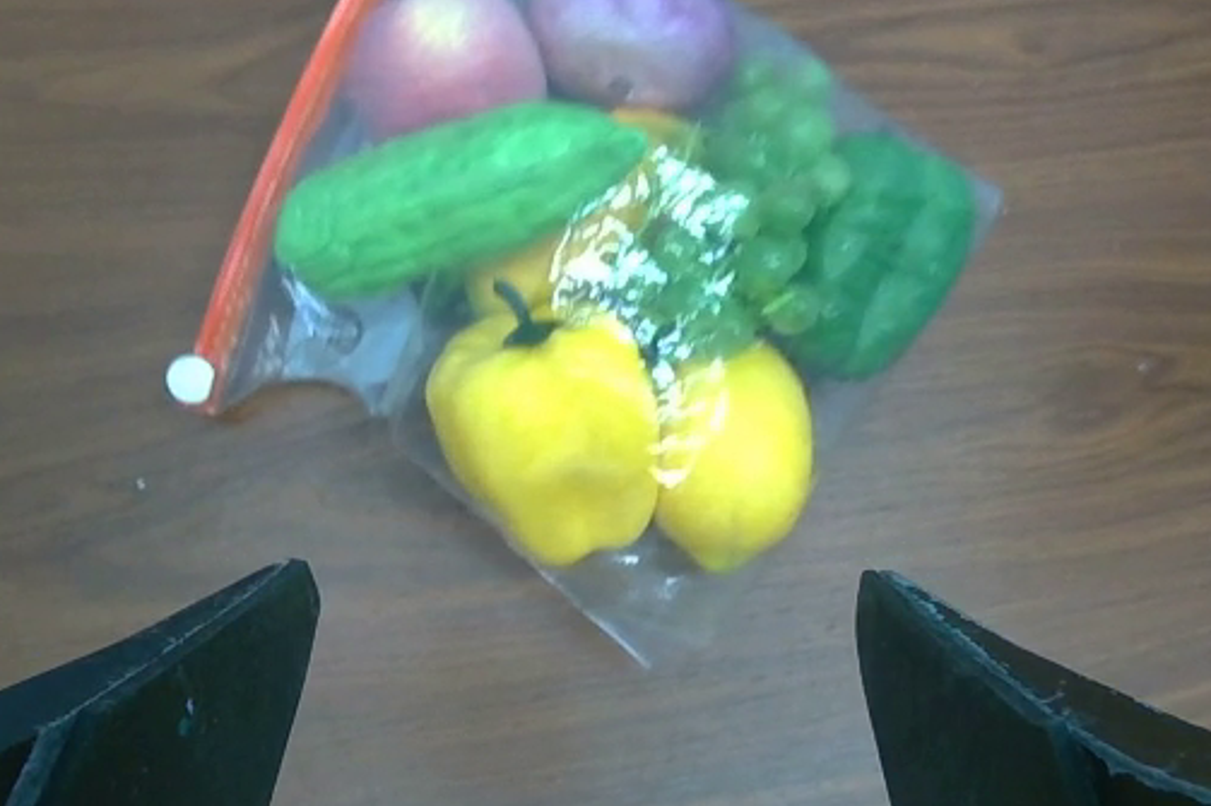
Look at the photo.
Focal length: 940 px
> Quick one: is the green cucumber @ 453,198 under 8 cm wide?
Yes.
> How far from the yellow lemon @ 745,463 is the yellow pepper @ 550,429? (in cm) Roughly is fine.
7 cm.
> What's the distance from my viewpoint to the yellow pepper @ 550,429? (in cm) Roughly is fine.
29 cm.
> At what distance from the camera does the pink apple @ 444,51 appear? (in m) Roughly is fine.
0.31 m.
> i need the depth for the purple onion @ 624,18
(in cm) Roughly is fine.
32 cm.
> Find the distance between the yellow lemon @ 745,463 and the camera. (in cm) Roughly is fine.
32 cm.
